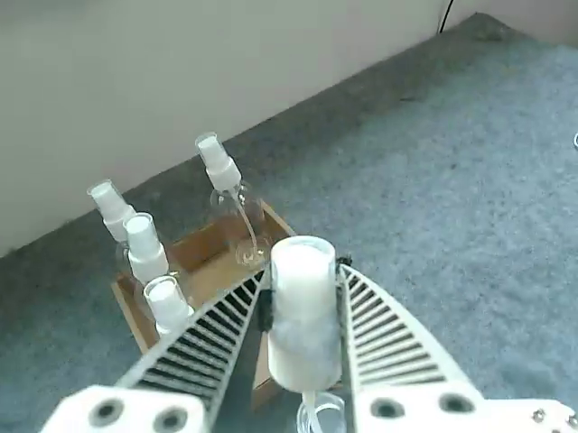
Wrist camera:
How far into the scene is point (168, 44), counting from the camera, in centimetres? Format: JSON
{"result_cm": 41.9}

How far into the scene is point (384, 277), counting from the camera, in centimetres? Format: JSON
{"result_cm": 36.4}

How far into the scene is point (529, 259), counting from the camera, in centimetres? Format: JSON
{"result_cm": 35.9}

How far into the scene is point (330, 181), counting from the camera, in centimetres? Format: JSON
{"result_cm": 45.3}

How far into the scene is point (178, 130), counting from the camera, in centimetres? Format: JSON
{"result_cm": 48.0}

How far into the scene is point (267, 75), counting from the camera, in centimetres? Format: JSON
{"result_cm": 50.9}

